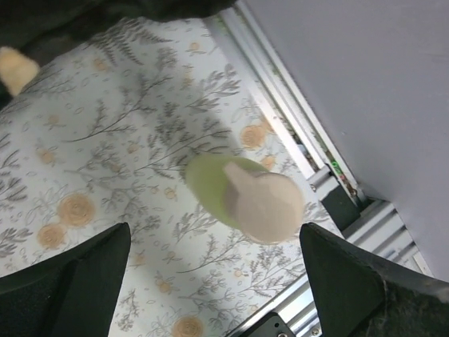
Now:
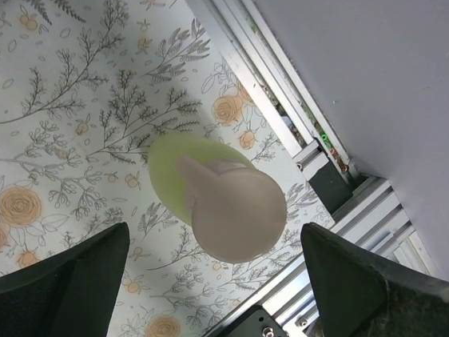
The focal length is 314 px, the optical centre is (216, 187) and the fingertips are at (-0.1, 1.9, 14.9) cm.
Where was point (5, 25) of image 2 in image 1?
[82, 66]
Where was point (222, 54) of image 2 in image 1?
[249, 91]
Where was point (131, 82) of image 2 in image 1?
[175, 112]
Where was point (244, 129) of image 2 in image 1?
[266, 153]
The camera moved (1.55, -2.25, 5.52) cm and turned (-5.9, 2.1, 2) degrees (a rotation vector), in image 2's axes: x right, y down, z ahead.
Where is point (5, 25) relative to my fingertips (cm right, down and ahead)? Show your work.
In image 1: (82, 66)
Lens distortion: small
Without the rotation = (82, 66) rotated by (5.9, -2.1, -2) degrees = (56, 30)
Shift in x = 56 - 5 = 51 px
Pixels from centre = 56 - 216 = -160 px
Depth = (focal length * move right - pixels from centre * move ahead) / shift = (314 * 1.55 - (-160) * 5.52) / 51 = (486.7 - (-883.2)) / 51 = 1369.9 / 51 = 26.9 cm
Right of the camera ~ -18.4 cm
Down from the camera ~ -14.1 cm
From the fingertips = (right, down, depth) - fingertips = (-18.4, -14.1, 26.9) - (-0.1, 1.9, 14.9) = (-18.3, -16.0, 12.0) cm
Between the fingers? no
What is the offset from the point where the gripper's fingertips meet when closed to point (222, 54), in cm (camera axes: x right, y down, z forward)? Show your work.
In image 1: (249, 91)
Lens distortion: small
Without the rotation = (249, 91) rotated by (5.9, -2.1, -2) degrees = (234, 54)
Shift in x = 234 - 222 = 12 px
Pixels from centre = 234 - 216 = 18 px
Depth = (focal length * move right - pixels from centre * move ahead) / shift = (314 * 1.55 - 18 * 5.52) / 12 = (486.7 - 99.36) / 12 = 387.34 / 12 = 32.3 cm
Right of the camera = (x - centre x) * depth / focal length = (222 - 216) * 32.3 / 314 = 0.6 cm
Down from the camera = (y - centre y) * depth / focal length = (54 - 187) * 32.3 / 314 = -13.7 cm
From the fingertips = (right, down, depth) - fingertips = (0.6, -13.7, 32.3) - (-0.1, 1.9, 14.9) = (0.7, -15.6, 17.4) cm
Between the fingers? no
